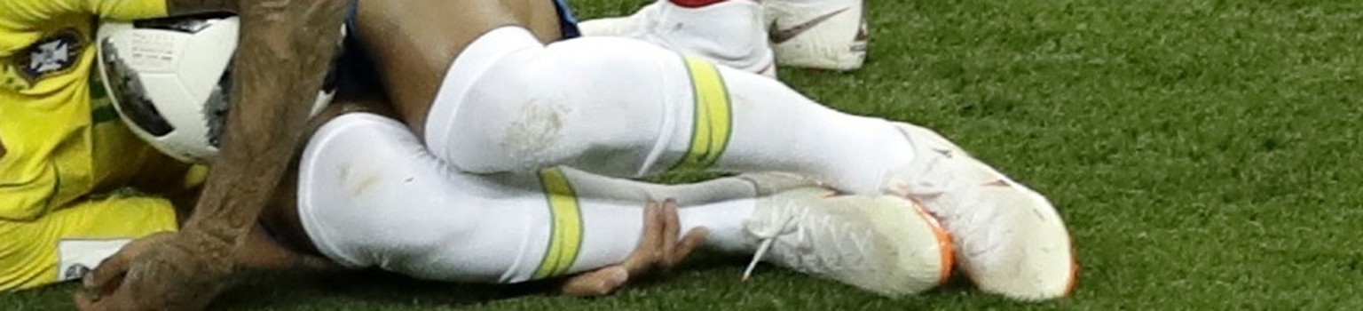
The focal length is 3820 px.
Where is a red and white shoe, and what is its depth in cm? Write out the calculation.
Position in the image: (852, 240)
Edges: (752, 219), (950, 259)
Apparent span = sqrt((950 - 752)^2 + (259 - 219)^2) = 202 px
Actual span: about 19.4 cm
Depth = focal length * actual span / apparent span = 3820 * 19.4 / 202 = 366.9 cm
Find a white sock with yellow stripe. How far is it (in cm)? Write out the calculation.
Position in the image: (642, 114)
Edges: (437, 93), (908, 147)
Apparent span = sqrt((908 - 437)^2 + (147 - 93)^2) = 474 px
Actual span: about 44.5 cm
Depth = focal length * actual span / apparent span = 3820 * 44.5 / 474 = 358.6 cm
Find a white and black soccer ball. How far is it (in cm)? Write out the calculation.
Position in the image: (175, 79)
Edges: (98, 52), (317, 112)
Apparent span = sqrt((317 - 98)^2 + (112 - 52)^2) = 227 px
Actual span: about 21.5 cm
Depth = focal length * actual span / apparent span = 3820 * 21.5 / 227 = 361.8 cm
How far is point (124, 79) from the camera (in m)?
3.649
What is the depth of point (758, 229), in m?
3.758
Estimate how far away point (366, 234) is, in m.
3.632
